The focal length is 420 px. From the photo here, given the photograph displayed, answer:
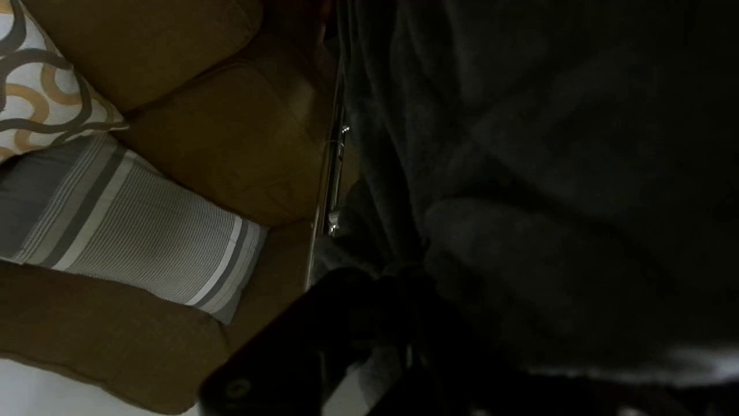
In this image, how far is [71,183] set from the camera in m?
0.943

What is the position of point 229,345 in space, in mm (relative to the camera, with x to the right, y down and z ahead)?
(-415, 395, 1233)

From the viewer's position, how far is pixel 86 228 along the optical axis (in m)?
0.952

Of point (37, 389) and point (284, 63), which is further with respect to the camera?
point (37, 389)

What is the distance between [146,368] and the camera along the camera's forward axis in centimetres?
113.3

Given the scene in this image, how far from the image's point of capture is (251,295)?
1224mm

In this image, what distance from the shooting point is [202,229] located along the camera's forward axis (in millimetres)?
1103

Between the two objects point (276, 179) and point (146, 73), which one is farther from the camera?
point (276, 179)

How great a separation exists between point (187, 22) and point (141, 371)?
90.7 centimetres

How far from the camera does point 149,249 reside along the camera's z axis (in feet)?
3.365

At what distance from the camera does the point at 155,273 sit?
3.444 feet

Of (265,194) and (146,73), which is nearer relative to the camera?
(146,73)

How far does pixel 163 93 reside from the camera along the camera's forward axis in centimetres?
83.6

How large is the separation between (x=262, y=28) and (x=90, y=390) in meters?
1.117

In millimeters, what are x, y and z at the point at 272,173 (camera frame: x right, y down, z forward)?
(-239, -87, 1013)

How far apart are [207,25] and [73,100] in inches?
12.16

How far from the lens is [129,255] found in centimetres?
100.3

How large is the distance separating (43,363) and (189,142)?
0.638m

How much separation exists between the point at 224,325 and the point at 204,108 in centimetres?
67.5

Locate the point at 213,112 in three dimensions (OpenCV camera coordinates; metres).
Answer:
(-0.324, -0.197, 0.864)

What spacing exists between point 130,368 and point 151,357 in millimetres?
53
